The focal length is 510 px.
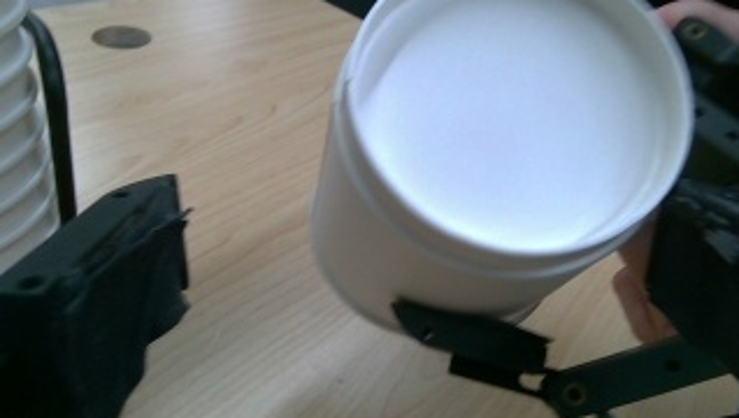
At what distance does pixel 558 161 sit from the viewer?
0.363ft

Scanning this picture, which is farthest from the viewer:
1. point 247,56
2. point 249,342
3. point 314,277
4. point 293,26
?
point 293,26

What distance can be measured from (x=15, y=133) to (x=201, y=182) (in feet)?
0.518

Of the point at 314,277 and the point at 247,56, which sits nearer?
the point at 314,277

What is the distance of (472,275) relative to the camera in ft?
0.360

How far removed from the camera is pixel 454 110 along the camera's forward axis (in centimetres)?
11.2

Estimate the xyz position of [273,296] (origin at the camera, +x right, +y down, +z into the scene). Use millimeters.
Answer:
(-50, 45, 262)

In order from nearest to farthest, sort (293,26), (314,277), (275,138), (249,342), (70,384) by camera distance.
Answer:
(70,384) < (249,342) < (314,277) < (275,138) < (293,26)

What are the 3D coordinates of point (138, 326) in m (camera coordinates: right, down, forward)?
(-0.036, 0.018, 0.079)

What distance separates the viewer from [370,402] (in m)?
0.228

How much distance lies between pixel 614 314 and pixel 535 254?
0.228 metres

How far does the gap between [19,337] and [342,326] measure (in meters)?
0.201

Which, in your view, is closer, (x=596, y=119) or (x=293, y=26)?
(x=596, y=119)

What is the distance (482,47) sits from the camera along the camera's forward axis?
4.52 inches

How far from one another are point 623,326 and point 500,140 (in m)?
0.227

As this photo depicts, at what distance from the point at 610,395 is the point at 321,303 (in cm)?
16.6

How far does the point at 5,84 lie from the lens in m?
0.147

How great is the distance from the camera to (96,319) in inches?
2.68

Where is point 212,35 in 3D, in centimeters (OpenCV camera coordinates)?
(-15.2, -16.7, 47.9)

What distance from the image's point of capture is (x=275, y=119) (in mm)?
386

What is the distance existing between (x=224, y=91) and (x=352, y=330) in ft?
0.793

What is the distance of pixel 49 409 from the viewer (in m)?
0.066

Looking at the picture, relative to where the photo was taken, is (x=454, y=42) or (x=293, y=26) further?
(x=293, y=26)
